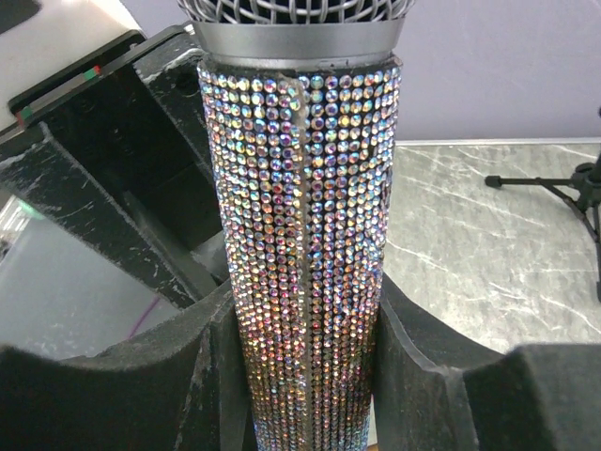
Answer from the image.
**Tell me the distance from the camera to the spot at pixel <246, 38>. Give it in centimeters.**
6.4 cm.

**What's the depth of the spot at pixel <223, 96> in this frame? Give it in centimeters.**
6.9 cm.

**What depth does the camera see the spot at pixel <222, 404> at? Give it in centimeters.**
9.0 cm.

